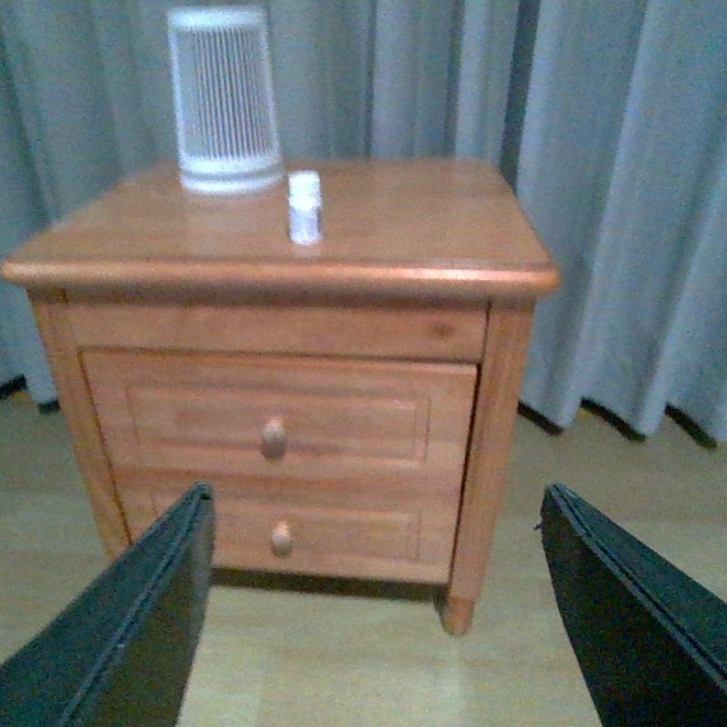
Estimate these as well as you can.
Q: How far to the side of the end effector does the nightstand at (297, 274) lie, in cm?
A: For the nightstand at (297, 274): 3.3 centimetres left.
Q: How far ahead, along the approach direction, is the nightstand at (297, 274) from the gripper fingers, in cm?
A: Approx. 39.9 centimetres.
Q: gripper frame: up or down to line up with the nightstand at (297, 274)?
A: Move the gripper down.
